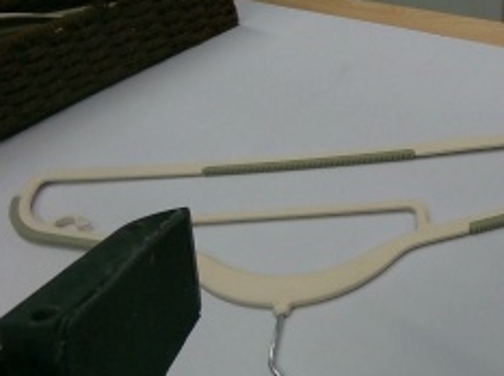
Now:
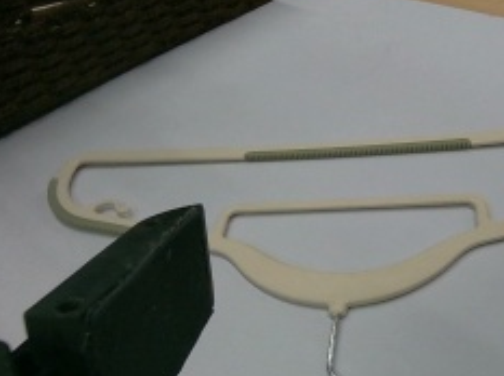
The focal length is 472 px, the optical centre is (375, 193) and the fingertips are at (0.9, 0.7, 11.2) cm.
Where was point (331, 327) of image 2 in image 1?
[275, 325]
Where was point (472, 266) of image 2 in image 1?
[412, 266]
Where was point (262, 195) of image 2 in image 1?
[218, 206]
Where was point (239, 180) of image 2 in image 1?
[196, 193]
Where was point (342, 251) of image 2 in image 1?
[289, 256]
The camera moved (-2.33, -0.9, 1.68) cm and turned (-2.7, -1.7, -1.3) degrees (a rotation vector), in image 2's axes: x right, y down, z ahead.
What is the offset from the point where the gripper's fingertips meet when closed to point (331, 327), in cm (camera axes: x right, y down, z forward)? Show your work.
Same point in image 1: (275, 325)
Lens distortion: small
Without the rotation = (275, 325) rotated by (2.7, 1.7, 1.3) degrees = (288, 299)
Parallax in x = 288 - 331 = -43 px
Pixels from centre = 288 - 375 = -87 px
Depth = (focal length * move right - pixels from centre * move ahead) / parallax = (472 * (-2.33) - (-87) * 1.68) / (-43) = (-1099.76 - (-146.16)) / (-43) = -953.6 / (-43) = 22.2 cm
Right of the camera = (x - centre x) * depth / focal length = (331 - 375) * 22.2 / 472 = -2.1 cm
Down from the camera = (y - centre y) * depth / focal length = (327 - 193) * 22.2 / 472 = 6.3 cm
Offset = (right, down, depth) - fingertips = (-2.1, 6.3, 22.2) - (0.9, 0.7, 11.2) = (-3.0, 5.6, 11.0) cm
If I closed now, would that point be between the fingertips? no
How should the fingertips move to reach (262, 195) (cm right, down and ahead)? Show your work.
Same point in image 1: (218, 206)
Lens distortion: small
Without the rotation = (218, 206) rotated by (2.7, 1.7, 1.3) degrees = (233, 180)
Parallax in x = 233 - 262 = -29 px
Pixels from centre = 233 - 375 = -142 px
Depth = (focal length * move right - pixels from centre * move ahead) / parallax = (472 * (-2.33) - (-142) * 1.68) / (-29) = (-1099.76 - (-238.56)) / (-29) = -861.2 / (-29) = 29.7 cm
Right of the camera = (x - centre x) * depth / focal length = (262 - 375) * 29.7 / 472 = -7.1 cm
Down from the camera = (y - centre y) * depth / focal length = (195 - 193) * 29.7 / 472 = 0.1 cm
Offset = (right, down, depth) - fingertips = (-7.1, 0.1, 29.7) - (0.9, 0.7, 11.2) = (-8.0, -0.6, 18.5) cm
If I closed now, would that point be between the fingertips? no
